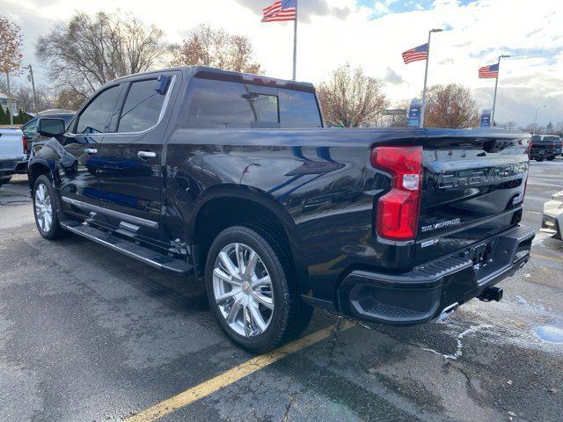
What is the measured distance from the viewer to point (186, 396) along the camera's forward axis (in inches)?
95.8

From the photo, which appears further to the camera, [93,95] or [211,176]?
[93,95]

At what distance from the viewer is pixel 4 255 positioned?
16.6 ft

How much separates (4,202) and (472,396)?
9472 mm

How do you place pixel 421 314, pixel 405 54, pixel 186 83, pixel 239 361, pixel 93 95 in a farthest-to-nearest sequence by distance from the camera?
pixel 405 54, pixel 93 95, pixel 186 83, pixel 239 361, pixel 421 314

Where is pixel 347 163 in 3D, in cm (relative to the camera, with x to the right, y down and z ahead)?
(35, -25, 217)

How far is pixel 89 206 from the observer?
14.5ft

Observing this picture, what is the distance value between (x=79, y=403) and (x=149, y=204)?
162cm

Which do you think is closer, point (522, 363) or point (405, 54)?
point (522, 363)

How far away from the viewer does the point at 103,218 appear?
14.0 feet

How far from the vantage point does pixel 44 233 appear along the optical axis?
568 centimetres

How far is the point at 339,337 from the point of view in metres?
3.17

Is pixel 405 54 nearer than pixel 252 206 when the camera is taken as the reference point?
No

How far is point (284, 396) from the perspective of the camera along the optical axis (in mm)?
2447

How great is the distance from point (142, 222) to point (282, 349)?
1.67 meters

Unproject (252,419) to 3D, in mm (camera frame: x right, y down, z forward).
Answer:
(-156, 1141, 2244)

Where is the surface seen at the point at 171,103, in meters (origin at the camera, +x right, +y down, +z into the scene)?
(-0.90, -0.88, 3.38)

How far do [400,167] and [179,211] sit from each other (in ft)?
5.99

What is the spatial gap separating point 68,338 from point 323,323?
1972mm

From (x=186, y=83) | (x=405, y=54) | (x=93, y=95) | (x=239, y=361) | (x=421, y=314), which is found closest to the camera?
(x=421, y=314)

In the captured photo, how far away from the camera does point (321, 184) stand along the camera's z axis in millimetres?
2277

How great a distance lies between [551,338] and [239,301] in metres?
2.42

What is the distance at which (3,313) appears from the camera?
3.50 metres
